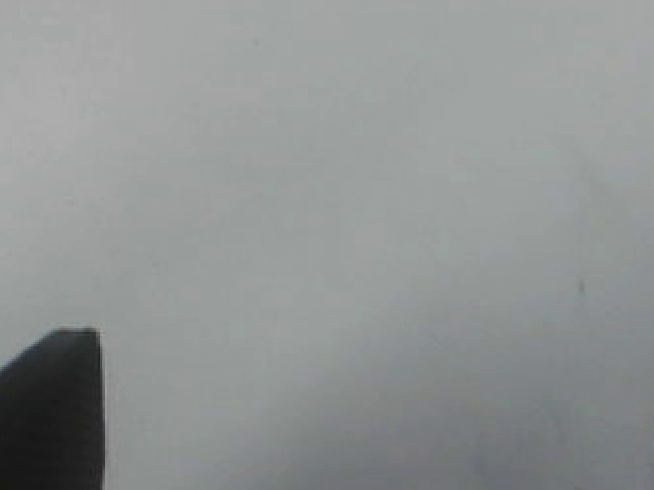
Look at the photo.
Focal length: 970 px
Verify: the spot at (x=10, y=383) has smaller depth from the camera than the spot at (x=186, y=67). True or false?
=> True.
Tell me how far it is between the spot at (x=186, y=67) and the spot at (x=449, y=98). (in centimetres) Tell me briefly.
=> Around 8.3 centimeters, point to point.
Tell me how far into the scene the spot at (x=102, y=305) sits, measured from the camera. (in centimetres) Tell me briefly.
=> Roughly 28.2 centimeters.
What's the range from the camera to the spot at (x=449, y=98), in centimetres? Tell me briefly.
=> About 30.5 centimeters from the camera.
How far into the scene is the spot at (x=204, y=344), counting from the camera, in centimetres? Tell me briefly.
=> About 28.6 centimeters from the camera.
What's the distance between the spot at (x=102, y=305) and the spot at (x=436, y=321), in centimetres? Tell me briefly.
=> About 9.8 centimeters, straight-line.
